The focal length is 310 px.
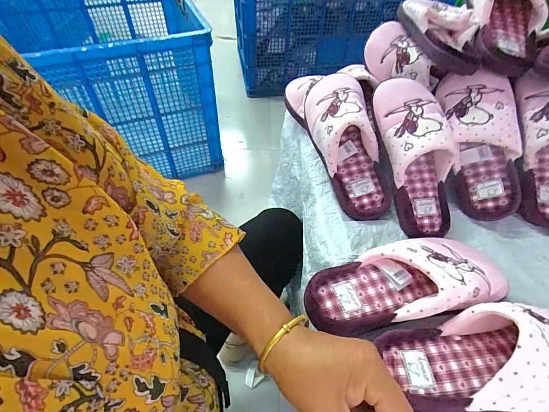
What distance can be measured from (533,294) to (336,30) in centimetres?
152.9

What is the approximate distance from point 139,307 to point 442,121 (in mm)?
426

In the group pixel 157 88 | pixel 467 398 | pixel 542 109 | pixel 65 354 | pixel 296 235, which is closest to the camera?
pixel 65 354

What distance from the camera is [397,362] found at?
313 millimetres

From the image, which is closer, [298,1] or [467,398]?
[467,398]

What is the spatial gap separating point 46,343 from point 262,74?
5.339 feet

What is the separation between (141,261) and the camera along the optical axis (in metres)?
0.239

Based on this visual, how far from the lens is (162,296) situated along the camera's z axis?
25.5cm

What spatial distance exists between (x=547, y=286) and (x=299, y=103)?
0.471 meters

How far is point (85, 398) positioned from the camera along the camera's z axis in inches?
6.73

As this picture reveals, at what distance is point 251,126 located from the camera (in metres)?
1.666

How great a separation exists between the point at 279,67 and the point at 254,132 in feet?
1.129

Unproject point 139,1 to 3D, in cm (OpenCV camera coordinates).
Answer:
(-51.7, -78.1, 120.1)

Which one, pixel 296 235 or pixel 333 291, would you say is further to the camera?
pixel 296 235

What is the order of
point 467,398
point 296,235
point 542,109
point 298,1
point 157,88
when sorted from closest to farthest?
point 467,398 < point 542,109 < point 296,235 < point 157,88 < point 298,1

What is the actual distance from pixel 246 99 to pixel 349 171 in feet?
4.293

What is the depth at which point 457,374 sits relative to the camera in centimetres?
30.7

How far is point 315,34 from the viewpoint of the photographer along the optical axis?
1563 mm

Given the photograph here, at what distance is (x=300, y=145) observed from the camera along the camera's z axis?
58.3 centimetres

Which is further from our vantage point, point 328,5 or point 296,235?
point 328,5

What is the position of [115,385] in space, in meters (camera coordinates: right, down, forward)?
(-0.097, 0.110, 0.191)

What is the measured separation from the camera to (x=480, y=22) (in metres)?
0.481

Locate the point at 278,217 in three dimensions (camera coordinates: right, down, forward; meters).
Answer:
(0.007, 0.022, 0.616)
